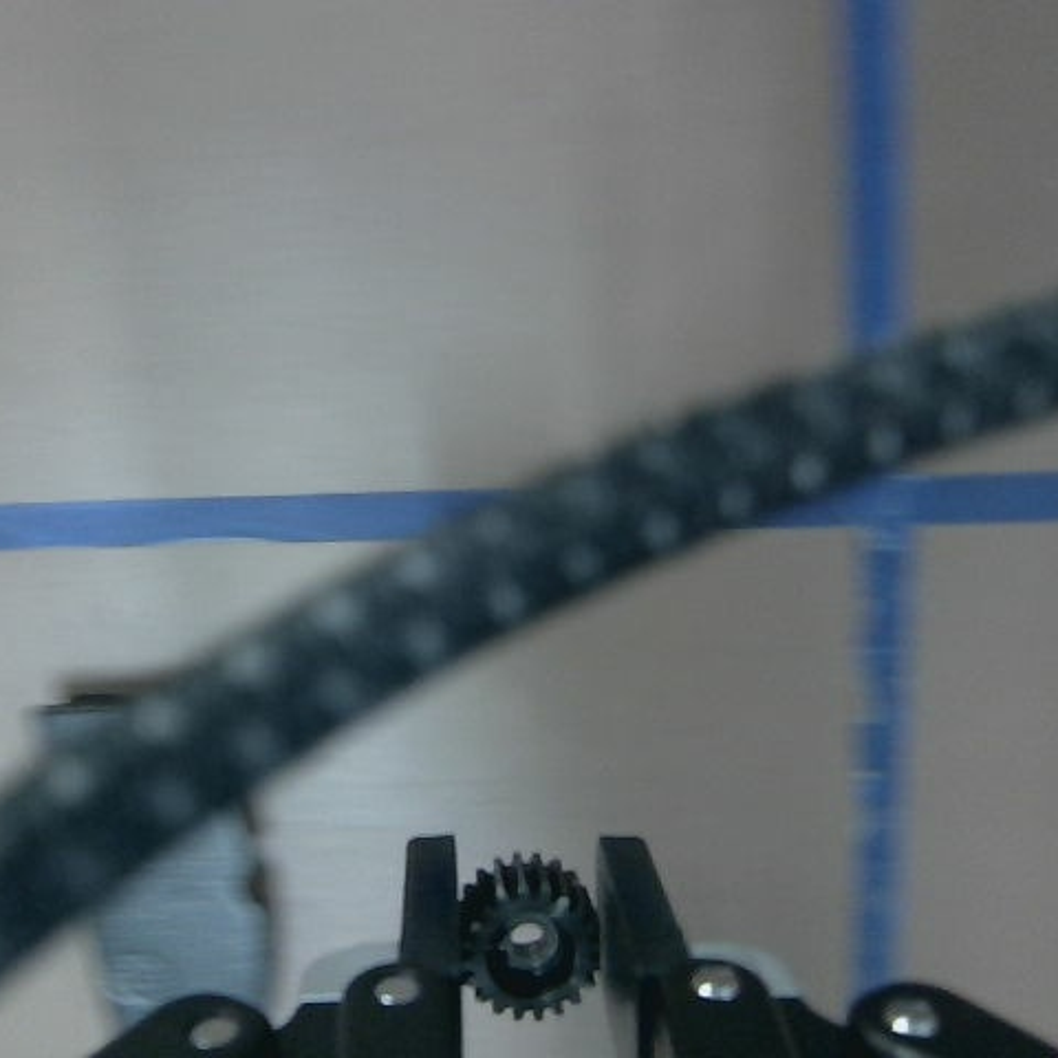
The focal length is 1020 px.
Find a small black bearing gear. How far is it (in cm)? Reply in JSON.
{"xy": [525, 913], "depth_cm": 13.3}
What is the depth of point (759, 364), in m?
0.194
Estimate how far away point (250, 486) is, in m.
0.210
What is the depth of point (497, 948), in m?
0.127
